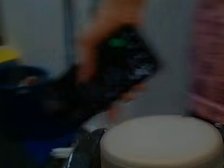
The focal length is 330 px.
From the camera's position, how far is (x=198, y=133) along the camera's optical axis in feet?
0.284

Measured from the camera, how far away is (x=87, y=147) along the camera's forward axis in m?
0.094

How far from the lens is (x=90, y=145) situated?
9.5cm

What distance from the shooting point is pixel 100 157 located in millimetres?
86

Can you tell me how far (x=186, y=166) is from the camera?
75mm

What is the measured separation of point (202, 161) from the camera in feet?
0.251

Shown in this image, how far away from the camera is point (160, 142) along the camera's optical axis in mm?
83

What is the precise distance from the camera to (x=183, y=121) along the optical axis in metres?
0.096

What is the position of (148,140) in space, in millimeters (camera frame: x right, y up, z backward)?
(10, -15, -85)

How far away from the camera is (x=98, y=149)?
0.301ft

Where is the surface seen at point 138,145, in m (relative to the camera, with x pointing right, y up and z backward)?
(0.007, -0.016, -0.083)

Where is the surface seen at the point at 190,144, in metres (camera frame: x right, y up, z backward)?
(0.020, -0.015, -0.081)
